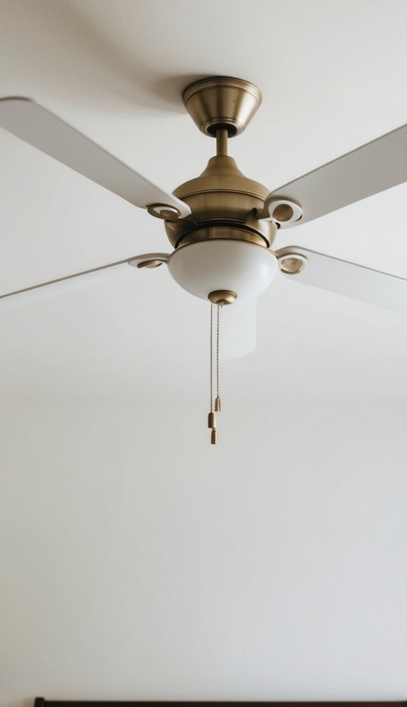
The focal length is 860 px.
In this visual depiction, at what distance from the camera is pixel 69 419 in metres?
4.37

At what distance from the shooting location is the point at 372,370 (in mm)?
3839

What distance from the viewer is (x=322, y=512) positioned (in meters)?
4.25

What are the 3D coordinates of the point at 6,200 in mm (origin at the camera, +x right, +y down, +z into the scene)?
(-516, -399, 2304)

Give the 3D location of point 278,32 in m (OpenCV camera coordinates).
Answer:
(0.14, -0.60, 1.66)

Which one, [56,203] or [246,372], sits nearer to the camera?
[56,203]

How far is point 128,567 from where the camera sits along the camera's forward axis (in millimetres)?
4180

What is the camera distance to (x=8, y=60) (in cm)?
174

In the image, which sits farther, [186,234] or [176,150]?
[176,150]

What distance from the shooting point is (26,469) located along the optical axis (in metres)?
4.31

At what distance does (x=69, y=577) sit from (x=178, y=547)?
1.81 feet

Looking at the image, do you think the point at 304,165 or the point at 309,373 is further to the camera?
the point at 309,373

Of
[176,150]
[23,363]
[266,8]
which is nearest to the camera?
[266,8]

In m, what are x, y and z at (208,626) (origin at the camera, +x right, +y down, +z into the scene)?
(0.02, 1.33, 4.10)

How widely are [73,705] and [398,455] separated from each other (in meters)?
1.99

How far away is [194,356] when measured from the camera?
3597 mm

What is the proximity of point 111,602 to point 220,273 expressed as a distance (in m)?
2.82

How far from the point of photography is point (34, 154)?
6.76 feet

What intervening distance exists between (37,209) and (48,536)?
7.54ft

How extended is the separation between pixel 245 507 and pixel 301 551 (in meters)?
0.35

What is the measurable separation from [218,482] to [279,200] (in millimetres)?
2855

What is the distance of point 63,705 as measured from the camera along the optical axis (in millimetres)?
3948

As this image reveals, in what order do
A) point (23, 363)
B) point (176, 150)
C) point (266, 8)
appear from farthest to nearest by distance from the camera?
point (23, 363) → point (176, 150) → point (266, 8)
